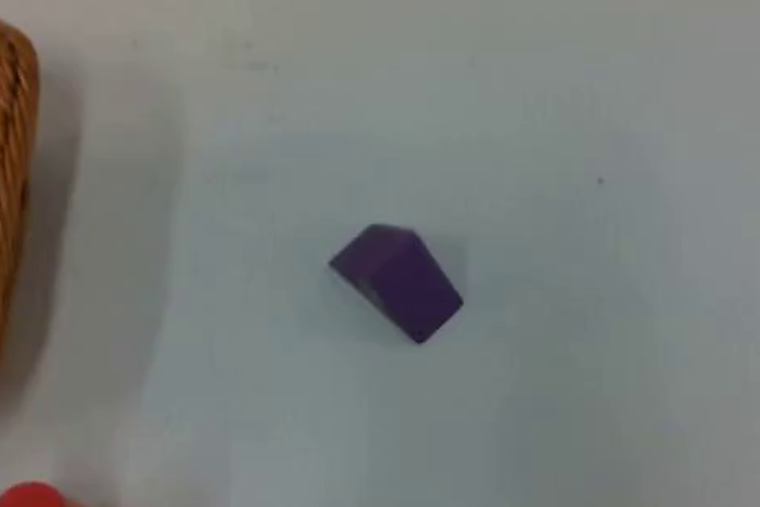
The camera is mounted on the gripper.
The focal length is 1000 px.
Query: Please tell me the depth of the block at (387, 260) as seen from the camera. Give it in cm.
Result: 41.2 cm.
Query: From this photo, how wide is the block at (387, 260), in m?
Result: 0.032 m.
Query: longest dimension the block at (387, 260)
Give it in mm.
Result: 56 mm.
